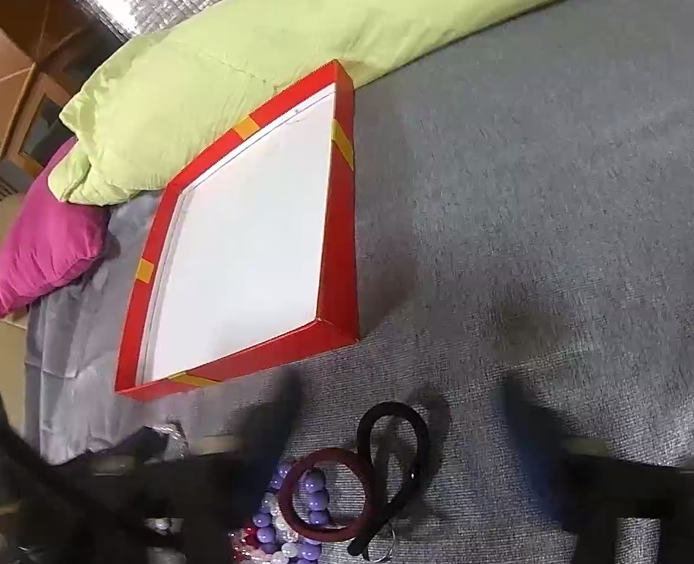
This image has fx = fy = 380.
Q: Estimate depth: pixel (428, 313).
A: Estimated at 179 mm.
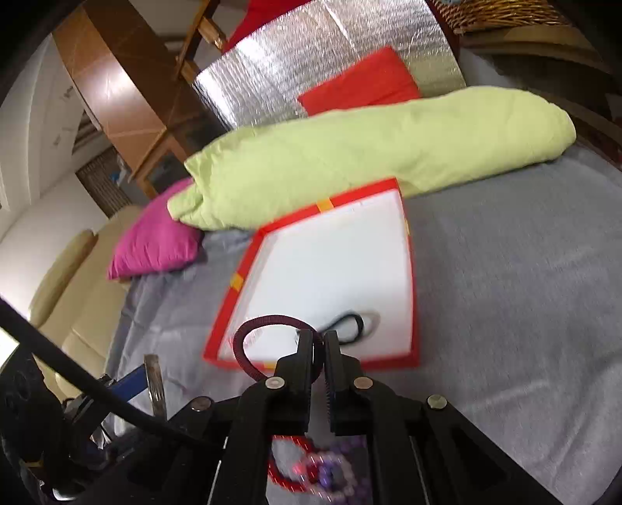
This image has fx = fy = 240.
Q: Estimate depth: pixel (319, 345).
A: Estimated at 127 mm.
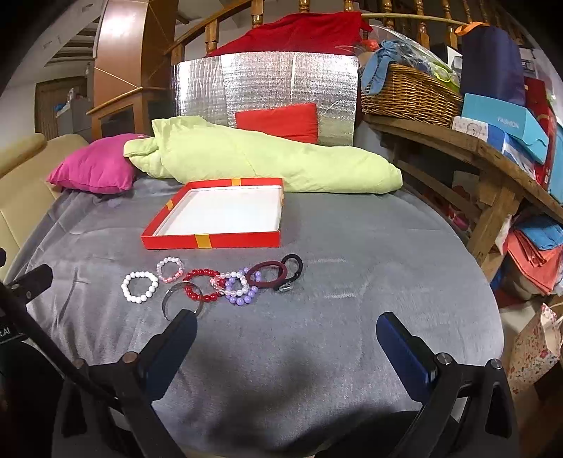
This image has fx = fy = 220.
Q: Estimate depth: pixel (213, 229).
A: Estimated at 398 mm.
